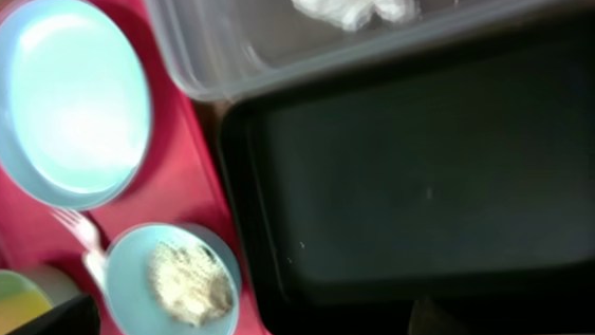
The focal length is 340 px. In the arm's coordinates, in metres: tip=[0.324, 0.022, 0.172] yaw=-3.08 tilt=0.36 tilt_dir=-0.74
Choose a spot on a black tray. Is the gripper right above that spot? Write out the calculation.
Black tray: at (408, 171)
Spot straight below the gripper: (314, 190)
Offset right in the picture ≈ 0.067 m
Offset up in the picture ≈ 0.018 m
Picture right, in the arm's axes = (cos(yaw), sin(yaw)) = (cos(-3.08), sin(-3.08)) = (-0.998, -0.062)
Picture up, in the arm's axes = (-sin(yaw), cos(yaw)) = (0.062, -0.998)
Move = offset right * picture right + offset up * picture up = 0.067 * (-0.998, -0.062) + 0.018 * (0.062, -0.998) = (-0.066, -0.022) m
Target = tip + move = (0.324, 0.022) + (-0.066, -0.022) = (0.258, 0.000) m
Distance to move = sqrt((-0.066)^2 + (-0.022)^2) = 0.070 m
Lined up (within 0.02 m)? 0.070 >= 0.02, so no
